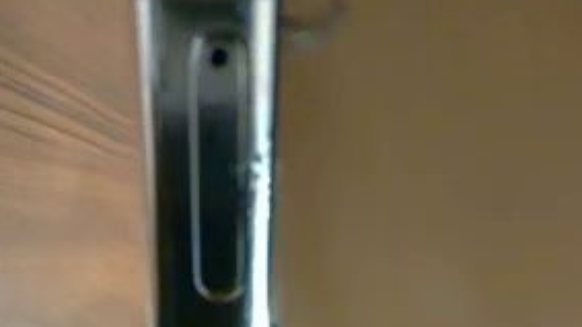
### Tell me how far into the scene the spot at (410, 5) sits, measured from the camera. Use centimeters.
The spot at (410, 5) sits about 97.3 centimeters away.

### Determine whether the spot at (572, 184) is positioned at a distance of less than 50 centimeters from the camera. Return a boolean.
False

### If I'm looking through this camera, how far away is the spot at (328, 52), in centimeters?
Its depth is about 98.8 centimeters.

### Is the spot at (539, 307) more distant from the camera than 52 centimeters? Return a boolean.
True

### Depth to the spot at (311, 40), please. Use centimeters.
Its depth is about 99.7 centimeters.

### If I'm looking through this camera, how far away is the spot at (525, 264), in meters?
That's 0.903 meters.

